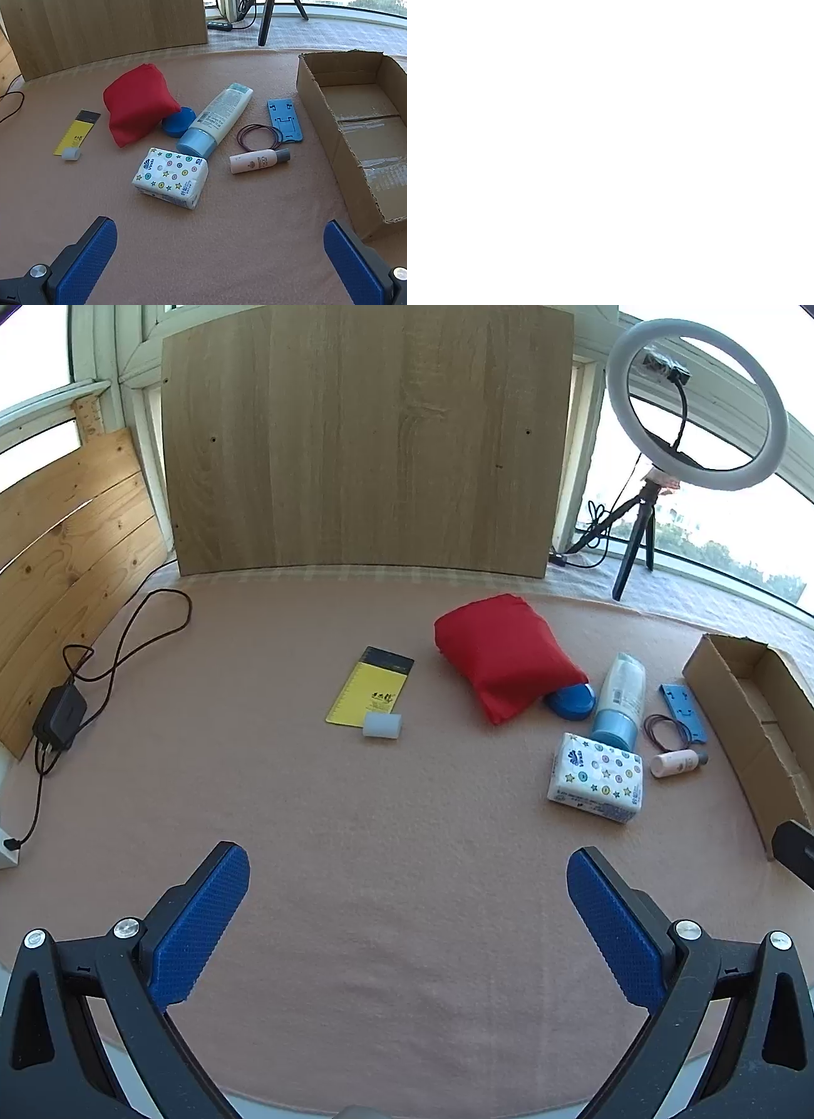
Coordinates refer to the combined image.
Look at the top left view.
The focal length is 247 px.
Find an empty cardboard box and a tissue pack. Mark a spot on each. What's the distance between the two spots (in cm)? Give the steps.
Empty cardboard box: pixel (384, 191), depth ≈ 24.5 cm
Tissue pack: pixel (171, 176), depth ≈ 26.4 cm
Gap in the image plane ≈ 25.1 cm
Depth gap = 26.4 - 24.5 = 1.9 cm
Straight-line distance = sqrt(gap in the image plane^2 + depth gap^2) = sqrt(25.1^2 + 1.9^2) = 25.2 cm
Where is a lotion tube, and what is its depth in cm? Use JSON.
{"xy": [216, 119], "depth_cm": 31.1}
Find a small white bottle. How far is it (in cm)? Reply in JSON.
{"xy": [258, 161], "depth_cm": 27.9}
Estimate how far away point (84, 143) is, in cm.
35.2
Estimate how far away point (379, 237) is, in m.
0.205
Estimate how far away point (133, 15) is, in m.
0.447
